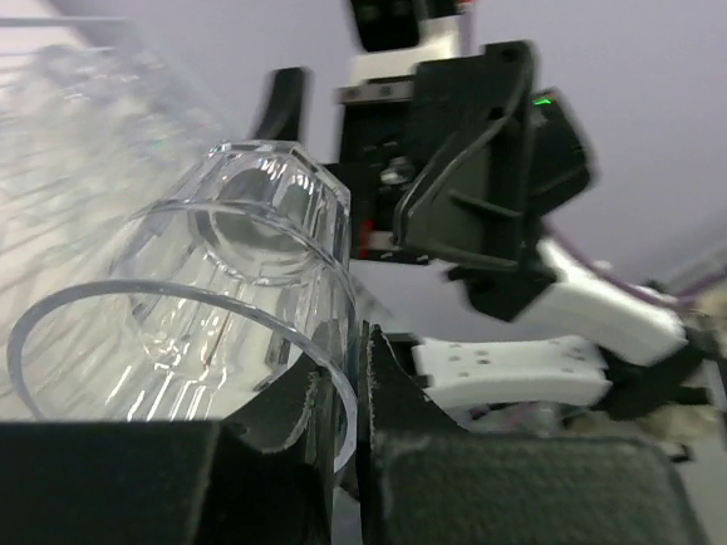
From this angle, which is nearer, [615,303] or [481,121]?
[481,121]

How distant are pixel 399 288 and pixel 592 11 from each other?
0.447m

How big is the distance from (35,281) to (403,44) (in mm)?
357

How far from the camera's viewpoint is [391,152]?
25.4 cm

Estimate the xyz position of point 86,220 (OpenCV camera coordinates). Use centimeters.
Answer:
(-27.4, -5.1, 48.6)

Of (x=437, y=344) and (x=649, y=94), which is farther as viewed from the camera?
(x=649, y=94)

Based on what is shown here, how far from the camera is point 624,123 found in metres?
0.608

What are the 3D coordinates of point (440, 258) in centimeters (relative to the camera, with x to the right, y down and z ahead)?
(2.7, -0.5, 17.3)

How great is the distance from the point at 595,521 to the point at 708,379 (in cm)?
53.3

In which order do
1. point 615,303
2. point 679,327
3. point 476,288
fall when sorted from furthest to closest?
point 679,327 > point 615,303 > point 476,288

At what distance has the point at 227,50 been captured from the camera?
67.6cm

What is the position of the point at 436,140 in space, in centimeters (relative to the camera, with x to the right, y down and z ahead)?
(3.4, -6.2, 23.1)

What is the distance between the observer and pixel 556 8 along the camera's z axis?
22.49 inches

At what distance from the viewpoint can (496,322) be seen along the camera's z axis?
0.769 metres

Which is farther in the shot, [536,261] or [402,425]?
[536,261]

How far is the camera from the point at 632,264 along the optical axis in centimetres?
68.2

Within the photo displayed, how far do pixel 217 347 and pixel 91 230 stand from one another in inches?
15.78

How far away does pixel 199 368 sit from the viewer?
15.4 centimetres

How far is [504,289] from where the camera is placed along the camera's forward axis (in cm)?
33.4

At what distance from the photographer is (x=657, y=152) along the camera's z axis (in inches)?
24.18

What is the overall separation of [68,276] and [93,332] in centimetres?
35.6

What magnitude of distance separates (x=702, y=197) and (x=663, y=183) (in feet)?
0.176

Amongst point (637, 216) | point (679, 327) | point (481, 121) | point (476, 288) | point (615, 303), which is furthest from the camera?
point (637, 216)
